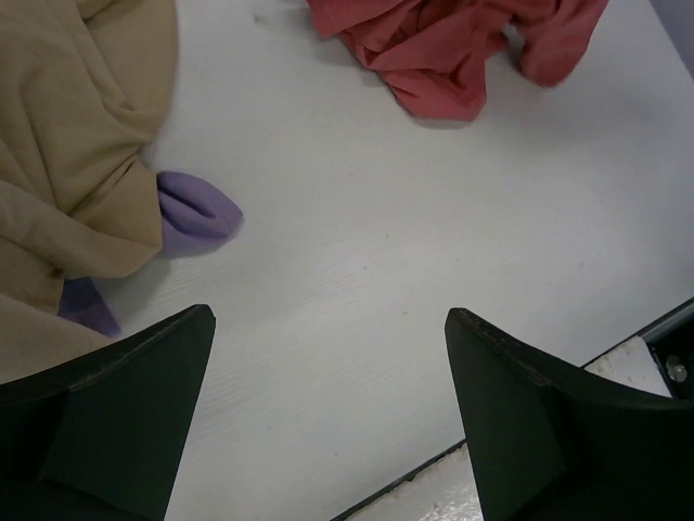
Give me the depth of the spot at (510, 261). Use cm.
43.5 cm or so.

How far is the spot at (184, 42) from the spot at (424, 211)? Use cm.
I get 26.7 cm.

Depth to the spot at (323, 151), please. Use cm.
I'd say 39.4 cm.

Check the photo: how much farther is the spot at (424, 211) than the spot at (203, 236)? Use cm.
Just about 9.0 cm.

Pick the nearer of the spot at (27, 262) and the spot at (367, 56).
The spot at (27, 262) is closer.

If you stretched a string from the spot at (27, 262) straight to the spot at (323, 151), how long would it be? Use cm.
Approximately 25.8 cm.

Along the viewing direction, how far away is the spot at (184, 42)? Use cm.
37.5 cm or so.

